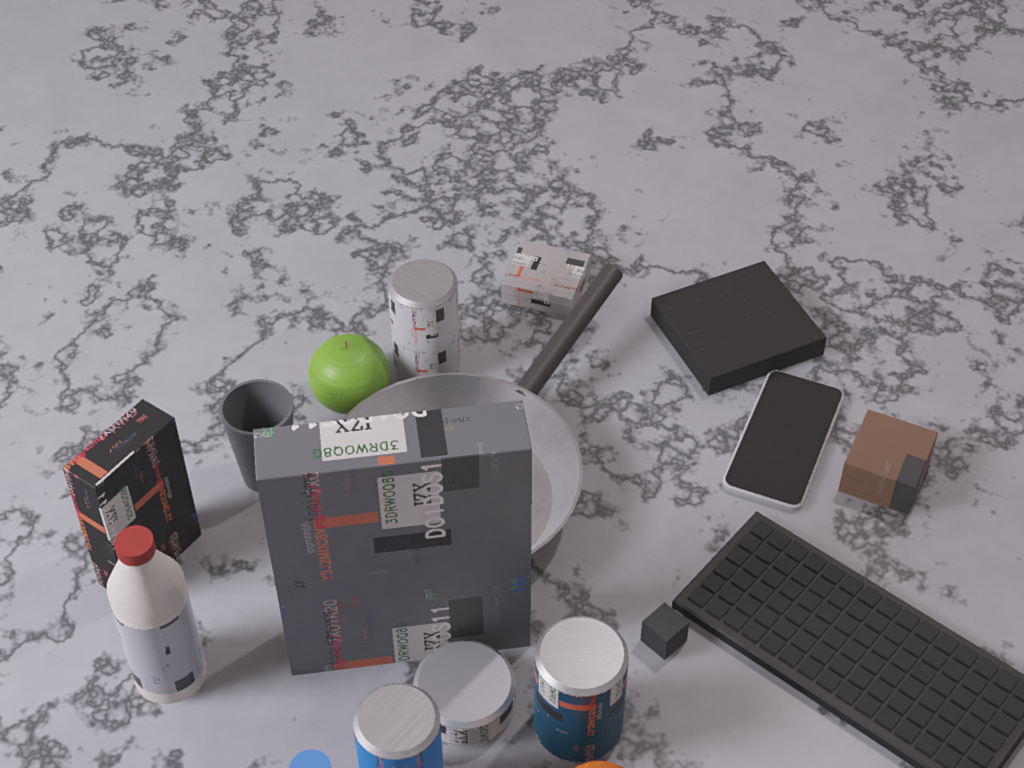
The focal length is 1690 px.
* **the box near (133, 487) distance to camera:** 1.41 metres
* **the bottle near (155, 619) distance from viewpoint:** 1.33 metres
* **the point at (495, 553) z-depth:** 1.35 metres
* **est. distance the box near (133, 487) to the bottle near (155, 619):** 0.13 metres
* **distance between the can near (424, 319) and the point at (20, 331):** 0.44 metres
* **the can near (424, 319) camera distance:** 1.58 metres
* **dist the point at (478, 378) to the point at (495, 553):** 0.30 metres
